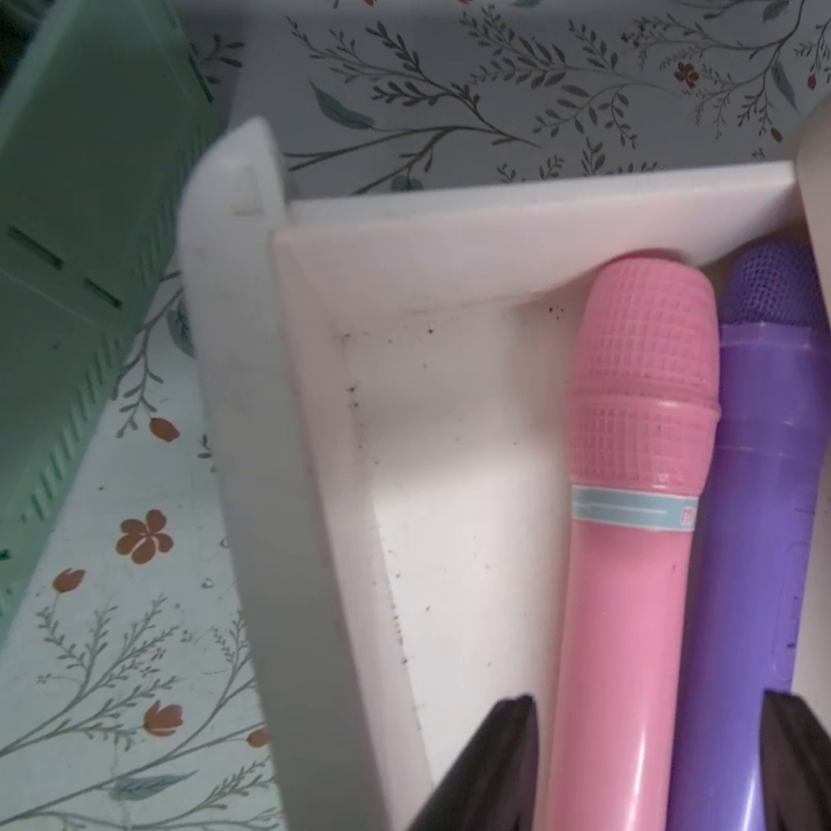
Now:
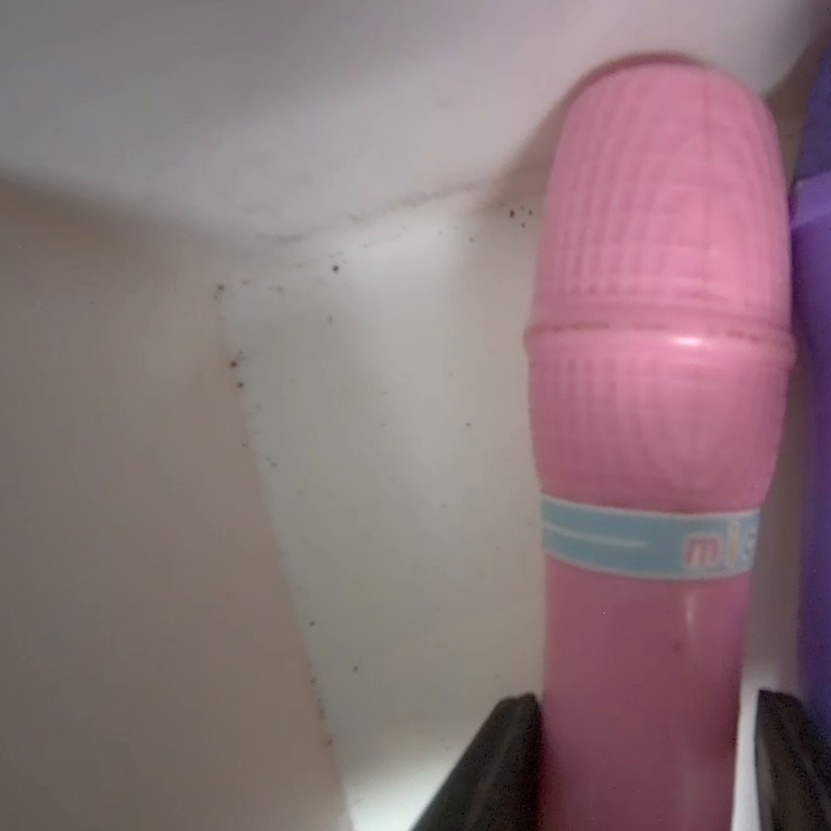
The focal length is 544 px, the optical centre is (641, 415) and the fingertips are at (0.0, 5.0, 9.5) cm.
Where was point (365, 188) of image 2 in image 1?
[480, 292]
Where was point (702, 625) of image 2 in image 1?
[670, 555]
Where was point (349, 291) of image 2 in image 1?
[440, 347]
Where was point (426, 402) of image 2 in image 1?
[487, 424]
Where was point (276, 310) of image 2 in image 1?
[386, 354]
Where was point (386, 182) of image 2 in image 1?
[493, 289]
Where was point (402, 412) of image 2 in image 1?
[471, 430]
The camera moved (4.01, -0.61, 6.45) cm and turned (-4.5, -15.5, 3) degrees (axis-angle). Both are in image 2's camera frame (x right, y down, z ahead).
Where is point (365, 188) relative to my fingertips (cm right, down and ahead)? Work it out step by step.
Same point in image 1: (480, 292)
Lens distortion: small
With the camera's turn undone = (480, 292) rotated by (4.5, 15.5, -3) degrees = (623, 257)
Disparity in x = 623 - 365 = 258 px
Pixels from centre = 623 - 641 = -18 px
Depth = (focal length × move right - pixels from centre × move ahead) / disparity = (544 × 4.01 - (-18) × 6.45) / 258 = (2181.44 - (-116.1)) / 258 = 2297.54 / 258 = 8.9 cm
Right of the camera ≈ -4.5 cm
Down from the camera ≈ -3.5 cm
From the fingertips = (right, down, depth) - fingertips = (-4.5, -3.5, 8.9) - (0.0, 5.0, 9.5) = (-4.5, -8.5, -0.6) cm
Would closing now pinch that exact spot? no
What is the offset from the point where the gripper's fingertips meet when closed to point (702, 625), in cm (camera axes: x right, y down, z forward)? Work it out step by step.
Same point in image 1: (670, 555)
Lens distortion: small
With the camera's turn undone = (670, 555) rotated by (4.5, 15.5, -3) degrees = (828, 511)
Disparity in x = 828 - 702 = 126 px
Pixels from centre = 828 - 641 = 187 px
Depth = (focal length × move right - pixels from centre × move ahead) / disparity = (544 × 4.01 - 187 × 6.45) / 126 = (2181.44 - 1206.15) / 126 = 975.29 / 126 = 7.7 cm
Right of the camera ≈ 0.9 cm
Down from the camera ≈ 2.8 cm
From the fingertips = (right, down, depth) - fingertips = (0.9, 2.8, 7.7) - (0.0, 5.0, 9.5) = (0.9, -2.2, -1.8) cm
Would closing now pinch that exact spot? no
